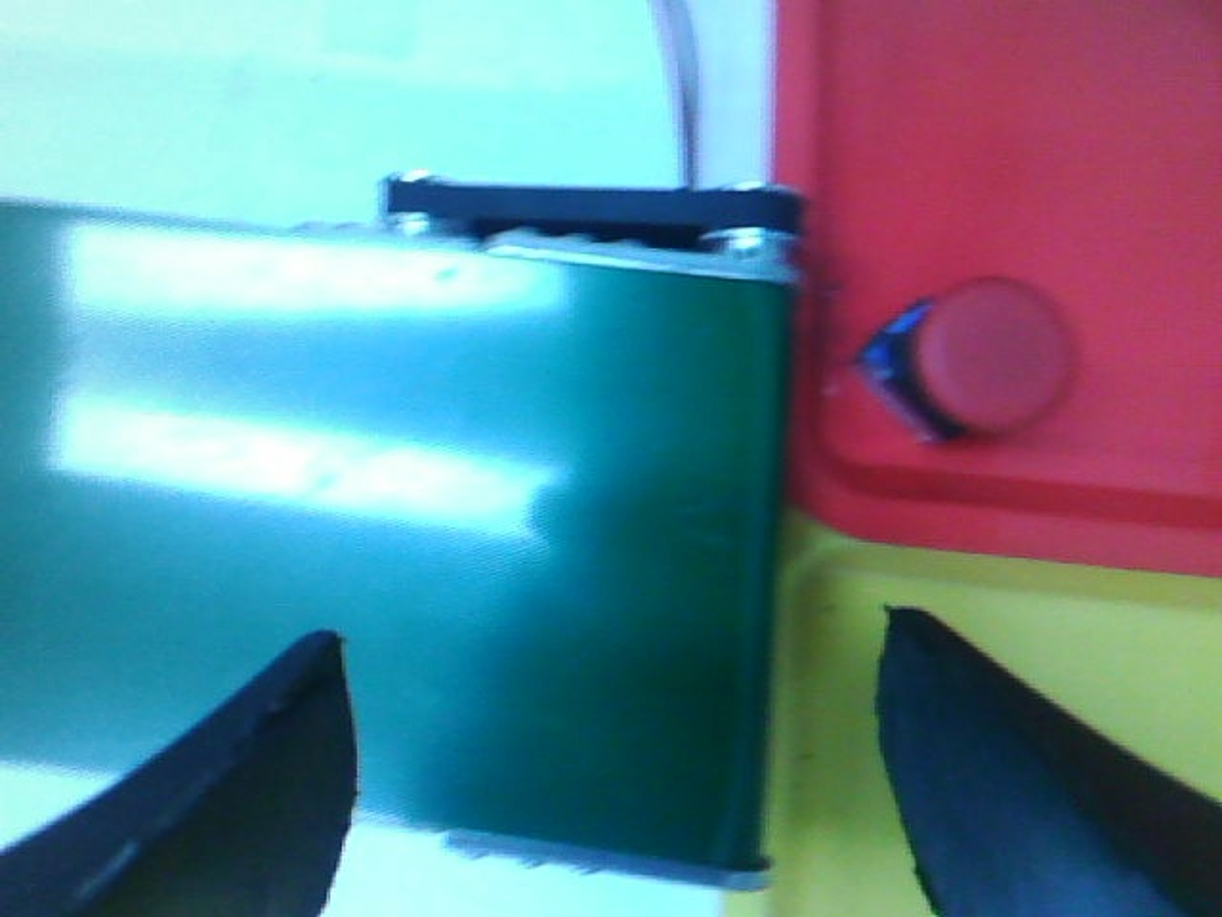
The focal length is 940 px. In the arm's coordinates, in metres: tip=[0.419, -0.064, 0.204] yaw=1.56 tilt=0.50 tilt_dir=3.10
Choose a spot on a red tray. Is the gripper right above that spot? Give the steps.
Red tray: pixel (1033, 144)
Going straight down, the gripper lands at: (618, 629)
Gap right in the image ≈ 0.140 m
Gap up in the image ≈ 0.152 m
Image right, in the arm's axes = (cos(yaw), sin(yaw)) = (cos(1.56), sin(1.56)) = (0.011, 1.000)
Image up, in the arm's axes = (-sin(yaw), cos(yaw)) = (-1.000, 0.011)
Move = gap right × image right + gap up × image up = 0.140 × (0.011, 1.000) + 0.152 × (-1.000, 0.011) = (-0.150, 0.142) m
Goal = tip + move = (0.419, -0.064) + (-0.150, 0.142) = (0.269, 0.078) m
Distance to move = √((-0.150)² + 0.142²) = 0.207 m
Lined up (within 0.02 m)? 0.207 ≥ 0.02, so no
